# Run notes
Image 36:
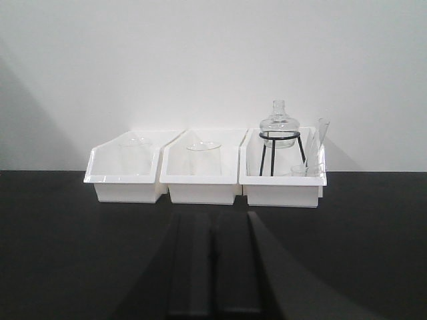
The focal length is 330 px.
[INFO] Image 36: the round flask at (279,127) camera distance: 62.6 cm
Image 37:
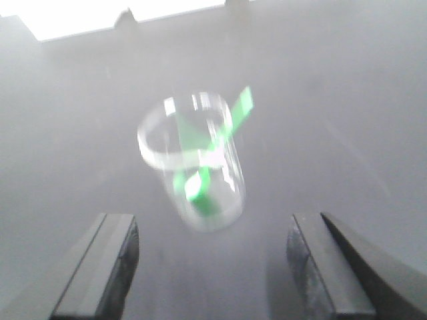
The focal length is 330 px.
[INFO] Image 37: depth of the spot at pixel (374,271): 7.6 cm
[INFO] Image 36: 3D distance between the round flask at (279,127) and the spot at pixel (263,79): 18.9 cm
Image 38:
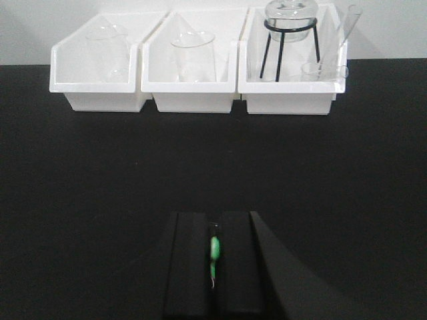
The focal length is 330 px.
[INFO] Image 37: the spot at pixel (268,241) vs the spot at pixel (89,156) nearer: the spot at pixel (268,241)
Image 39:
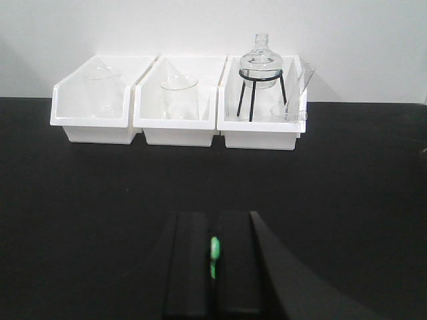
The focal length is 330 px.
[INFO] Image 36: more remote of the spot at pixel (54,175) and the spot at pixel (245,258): the spot at pixel (54,175)
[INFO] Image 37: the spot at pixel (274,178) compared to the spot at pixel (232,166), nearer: the spot at pixel (274,178)
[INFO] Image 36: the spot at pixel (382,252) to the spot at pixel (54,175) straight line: 80.2 cm
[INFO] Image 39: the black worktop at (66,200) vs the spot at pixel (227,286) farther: the black worktop at (66,200)
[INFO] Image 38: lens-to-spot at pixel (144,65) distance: 52.6 cm
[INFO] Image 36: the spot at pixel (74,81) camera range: 86.3 cm
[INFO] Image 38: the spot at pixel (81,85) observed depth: 54.6 cm
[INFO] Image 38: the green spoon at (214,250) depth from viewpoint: 9.3 cm
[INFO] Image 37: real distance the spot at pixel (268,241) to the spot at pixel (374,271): 11.0 cm
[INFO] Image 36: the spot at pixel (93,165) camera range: 68.5 cm
